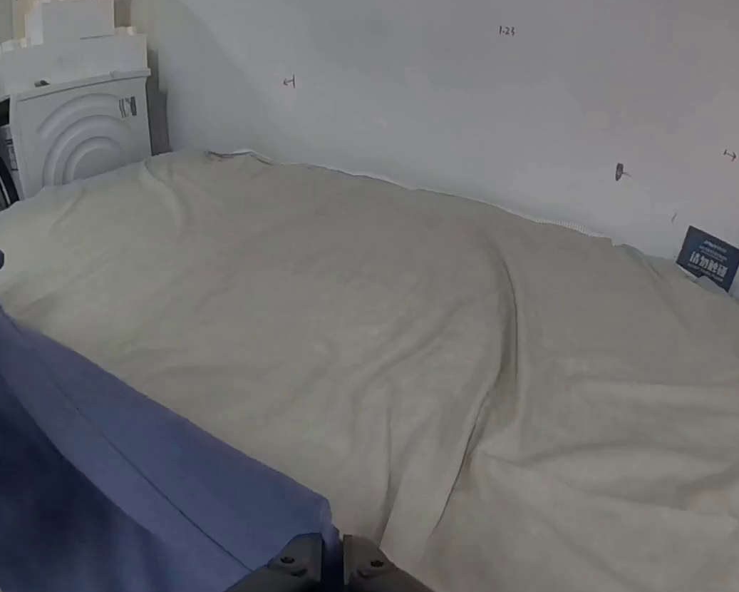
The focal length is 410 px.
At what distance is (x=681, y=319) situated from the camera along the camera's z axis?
0.566 meters

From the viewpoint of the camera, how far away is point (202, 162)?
113.2cm

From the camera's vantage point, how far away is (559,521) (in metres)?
0.253

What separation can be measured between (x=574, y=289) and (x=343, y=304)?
0.371 meters

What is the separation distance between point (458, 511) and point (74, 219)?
0.900 metres

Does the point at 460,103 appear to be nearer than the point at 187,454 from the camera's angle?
No

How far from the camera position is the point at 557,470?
29.2 centimetres

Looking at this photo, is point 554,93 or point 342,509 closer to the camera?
point 342,509

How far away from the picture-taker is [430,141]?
1.085 meters

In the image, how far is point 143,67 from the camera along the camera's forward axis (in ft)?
4.229

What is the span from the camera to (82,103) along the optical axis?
1.069 metres

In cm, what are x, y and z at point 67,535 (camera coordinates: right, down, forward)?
(-20.0, 15.1, 18.3)

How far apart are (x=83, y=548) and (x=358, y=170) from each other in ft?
3.879

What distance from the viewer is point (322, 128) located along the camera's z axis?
47.80 inches

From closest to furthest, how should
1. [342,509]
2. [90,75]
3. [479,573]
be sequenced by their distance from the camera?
[479,573]
[342,509]
[90,75]

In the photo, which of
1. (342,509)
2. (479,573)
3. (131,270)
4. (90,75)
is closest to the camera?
(479,573)

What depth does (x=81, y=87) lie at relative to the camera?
1.040 metres

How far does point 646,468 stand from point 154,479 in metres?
0.387

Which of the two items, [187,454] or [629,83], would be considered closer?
[187,454]

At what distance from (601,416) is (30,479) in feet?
1.653

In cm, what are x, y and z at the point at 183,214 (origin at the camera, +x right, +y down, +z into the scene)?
(-35.6, -16.9, 73.0)

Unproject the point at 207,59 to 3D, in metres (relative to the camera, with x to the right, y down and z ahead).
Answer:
(-0.572, -0.905, 1.285)

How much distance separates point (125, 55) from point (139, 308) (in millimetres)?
1363
